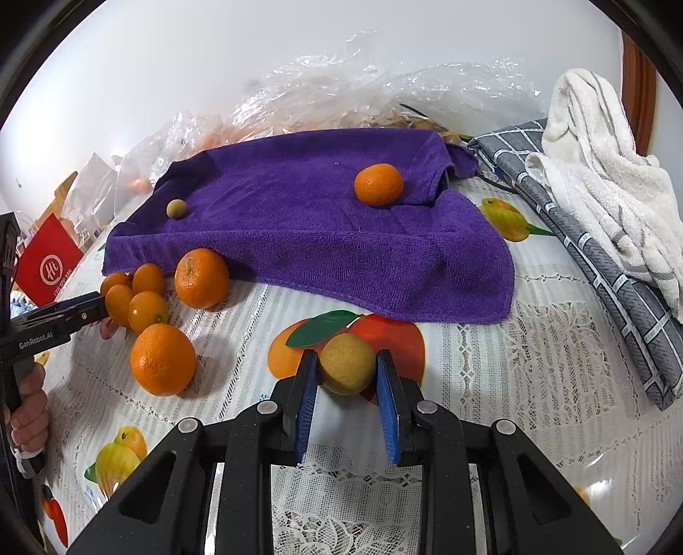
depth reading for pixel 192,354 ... 12.7 cm
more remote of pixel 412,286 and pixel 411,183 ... pixel 411,183
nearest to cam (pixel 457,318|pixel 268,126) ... pixel 457,318
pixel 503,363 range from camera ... 11.5 cm
